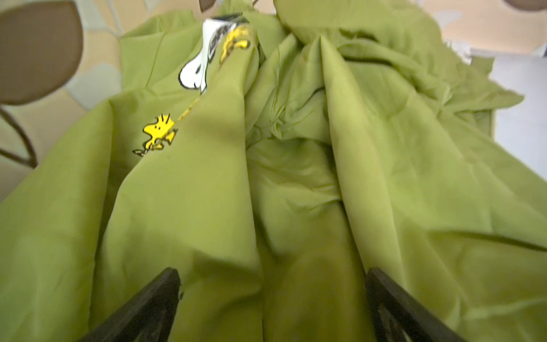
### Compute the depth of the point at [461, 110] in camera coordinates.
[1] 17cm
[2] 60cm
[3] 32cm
[1]

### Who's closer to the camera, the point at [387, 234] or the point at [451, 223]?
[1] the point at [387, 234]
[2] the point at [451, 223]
[1]

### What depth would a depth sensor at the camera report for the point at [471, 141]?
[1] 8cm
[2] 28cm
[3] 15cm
[3]

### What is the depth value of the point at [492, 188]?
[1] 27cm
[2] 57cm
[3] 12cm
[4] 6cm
[3]

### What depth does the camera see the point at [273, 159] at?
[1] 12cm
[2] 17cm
[2]

